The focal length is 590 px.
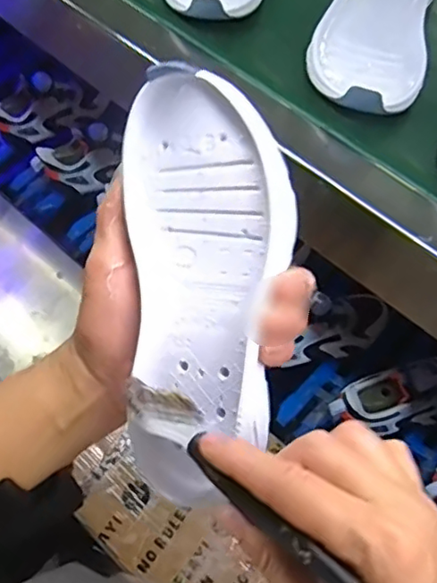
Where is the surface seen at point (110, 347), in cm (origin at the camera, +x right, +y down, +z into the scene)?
(-6.1, 3.1, 32.6)

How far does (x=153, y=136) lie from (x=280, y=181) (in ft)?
0.23

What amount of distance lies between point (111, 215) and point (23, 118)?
0.65 meters

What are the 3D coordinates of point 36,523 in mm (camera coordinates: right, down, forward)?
(-122, 156, 377)

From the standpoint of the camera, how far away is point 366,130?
45.3 cm

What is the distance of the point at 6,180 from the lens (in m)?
0.89

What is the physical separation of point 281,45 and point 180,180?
232 millimetres

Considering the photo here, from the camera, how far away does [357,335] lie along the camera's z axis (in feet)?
2.54

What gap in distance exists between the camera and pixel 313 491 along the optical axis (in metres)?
0.23

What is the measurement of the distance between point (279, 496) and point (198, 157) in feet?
0.55

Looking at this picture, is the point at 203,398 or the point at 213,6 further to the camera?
the point at 213,6

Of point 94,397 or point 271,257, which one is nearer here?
point 271,257

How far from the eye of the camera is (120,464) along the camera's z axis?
67.5 centimetres

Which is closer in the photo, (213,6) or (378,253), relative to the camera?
(213,6)

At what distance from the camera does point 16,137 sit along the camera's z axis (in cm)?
89.5

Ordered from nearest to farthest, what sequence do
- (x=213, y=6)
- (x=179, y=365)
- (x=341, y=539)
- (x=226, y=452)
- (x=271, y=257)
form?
(x=341, y=539), (x=226, y=452), (x=271, y=257), (x=179, y=365), (x=213, y=6)

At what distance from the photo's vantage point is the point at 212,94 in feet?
0.94

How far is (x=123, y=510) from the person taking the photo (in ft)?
2.13

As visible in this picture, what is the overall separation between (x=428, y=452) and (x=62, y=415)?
0.54m

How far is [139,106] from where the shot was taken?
299mm

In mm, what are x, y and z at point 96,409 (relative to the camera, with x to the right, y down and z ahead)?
(-72, 70, 339)

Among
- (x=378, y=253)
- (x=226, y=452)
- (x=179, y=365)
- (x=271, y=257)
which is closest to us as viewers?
(x=226, y=452)

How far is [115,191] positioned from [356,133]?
0.712ft
